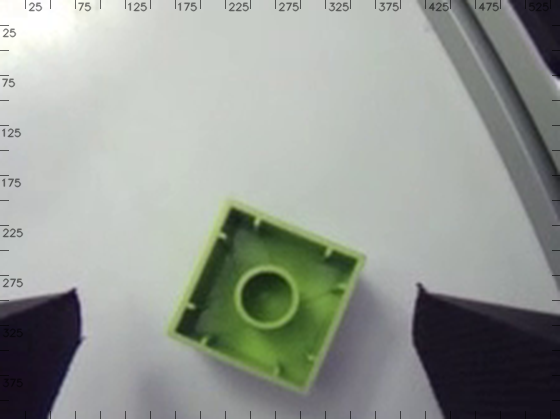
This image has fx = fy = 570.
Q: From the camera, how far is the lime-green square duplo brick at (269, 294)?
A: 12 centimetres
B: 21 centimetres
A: A
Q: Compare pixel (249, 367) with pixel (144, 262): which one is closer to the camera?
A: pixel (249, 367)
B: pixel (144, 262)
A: A
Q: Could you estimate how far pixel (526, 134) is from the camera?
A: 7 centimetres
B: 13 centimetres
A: B
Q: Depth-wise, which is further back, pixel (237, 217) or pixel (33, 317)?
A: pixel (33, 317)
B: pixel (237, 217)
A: B
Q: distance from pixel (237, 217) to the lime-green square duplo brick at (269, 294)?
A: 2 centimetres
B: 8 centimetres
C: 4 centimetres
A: A
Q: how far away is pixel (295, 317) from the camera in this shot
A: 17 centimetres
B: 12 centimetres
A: B
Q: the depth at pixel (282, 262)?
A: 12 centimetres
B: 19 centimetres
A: A
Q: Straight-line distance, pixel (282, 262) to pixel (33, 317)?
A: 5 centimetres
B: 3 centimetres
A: A
